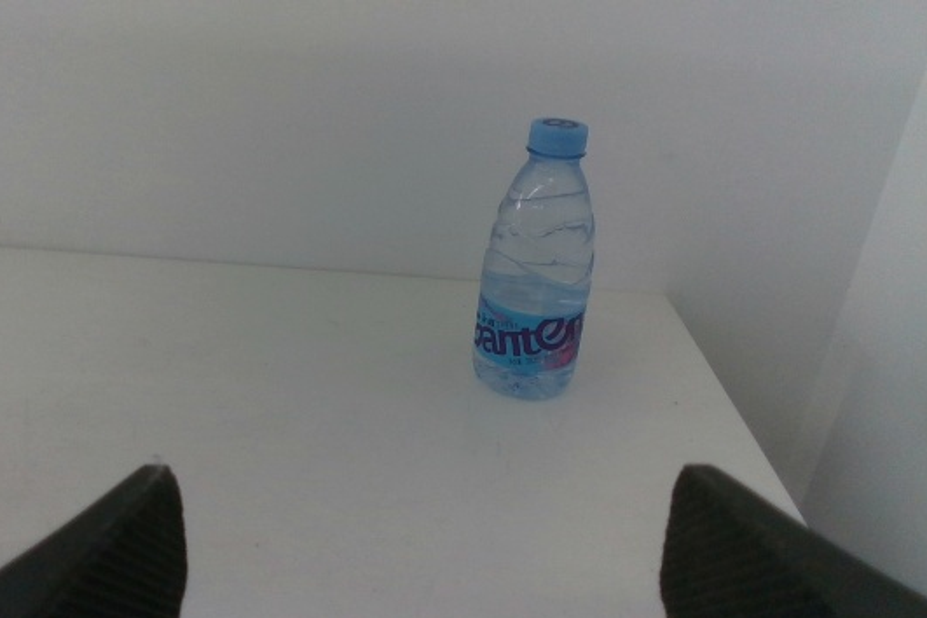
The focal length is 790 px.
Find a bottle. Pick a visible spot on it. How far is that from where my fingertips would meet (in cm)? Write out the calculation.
Where the fingertips would meet: pixel (427, 523), depth ≈ 11.9 cm
Bottle: pixel (536, 269), depth ≈ 44.8 cm
Ahead = object depth − fingertip depth = 44.8 − 11.9 = 32.9 cm
Right of the fingertips ≈ 8.0 cm
Down from the fingertips ≈ -5.6 cm
Total distance = √(ahead² + right² + down²) = √(32.9² + 8.0² + (-5.6)²) = 34.3 cm
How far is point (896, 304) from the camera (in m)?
0.571
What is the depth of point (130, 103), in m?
0.604
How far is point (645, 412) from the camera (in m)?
0.495
